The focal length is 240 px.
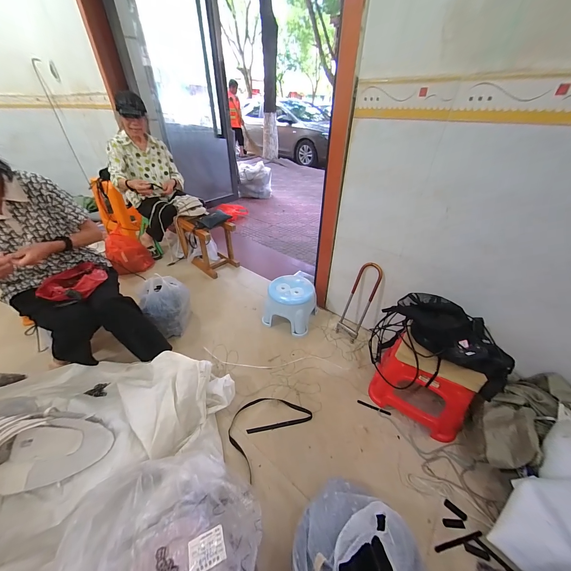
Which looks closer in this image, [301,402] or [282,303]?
[301,402]

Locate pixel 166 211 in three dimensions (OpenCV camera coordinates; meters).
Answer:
(-0.822, -0.512, 1.665)

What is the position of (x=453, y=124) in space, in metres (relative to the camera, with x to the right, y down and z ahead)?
(0.487, -0.468, 0.699)

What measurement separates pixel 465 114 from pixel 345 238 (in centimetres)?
56.3

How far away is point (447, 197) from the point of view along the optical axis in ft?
2.713

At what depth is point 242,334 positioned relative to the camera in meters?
1.244

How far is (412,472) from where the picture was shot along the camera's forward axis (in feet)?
2.635

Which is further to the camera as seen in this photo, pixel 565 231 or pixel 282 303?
pixel 282 303

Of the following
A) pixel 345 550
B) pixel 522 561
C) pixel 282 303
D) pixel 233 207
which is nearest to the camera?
pixel 345 550

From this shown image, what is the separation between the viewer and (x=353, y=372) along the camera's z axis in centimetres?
108.5

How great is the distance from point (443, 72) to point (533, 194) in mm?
469

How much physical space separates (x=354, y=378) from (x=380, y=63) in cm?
114.4

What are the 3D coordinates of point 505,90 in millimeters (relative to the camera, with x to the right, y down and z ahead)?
(554, -490, 605)

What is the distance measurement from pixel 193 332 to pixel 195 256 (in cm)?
73.7

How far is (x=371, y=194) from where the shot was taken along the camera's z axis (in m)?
0.951

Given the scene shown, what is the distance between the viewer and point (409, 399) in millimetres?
1066

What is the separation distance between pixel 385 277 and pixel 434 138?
0.541 m

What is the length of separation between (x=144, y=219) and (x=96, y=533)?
1828 millimetres

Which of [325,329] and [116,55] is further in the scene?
[116,55]

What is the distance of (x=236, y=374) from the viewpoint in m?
1.052

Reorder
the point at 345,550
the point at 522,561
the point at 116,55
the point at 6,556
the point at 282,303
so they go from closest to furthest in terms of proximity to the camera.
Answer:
the point at 345,550
the point at 6,556
the point at 522,561
the point at 282,303
the point at 116,55

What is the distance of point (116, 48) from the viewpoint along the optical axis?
172.1cm

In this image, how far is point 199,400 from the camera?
2.787ft
